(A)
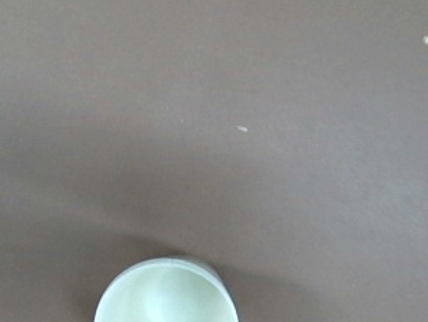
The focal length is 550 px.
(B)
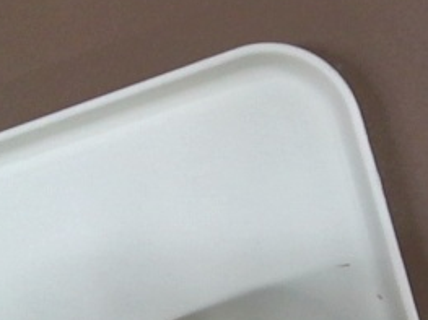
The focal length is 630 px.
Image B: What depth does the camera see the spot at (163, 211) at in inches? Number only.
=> 9.2
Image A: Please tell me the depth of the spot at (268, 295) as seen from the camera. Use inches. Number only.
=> 13.9
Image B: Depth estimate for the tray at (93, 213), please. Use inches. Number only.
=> 9.5
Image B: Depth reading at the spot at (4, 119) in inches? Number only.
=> 10.2
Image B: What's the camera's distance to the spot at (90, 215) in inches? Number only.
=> 9.6
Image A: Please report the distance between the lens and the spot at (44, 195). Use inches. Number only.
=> 14.3
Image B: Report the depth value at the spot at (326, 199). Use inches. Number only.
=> 8.5
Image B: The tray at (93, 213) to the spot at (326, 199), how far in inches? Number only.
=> 3.5
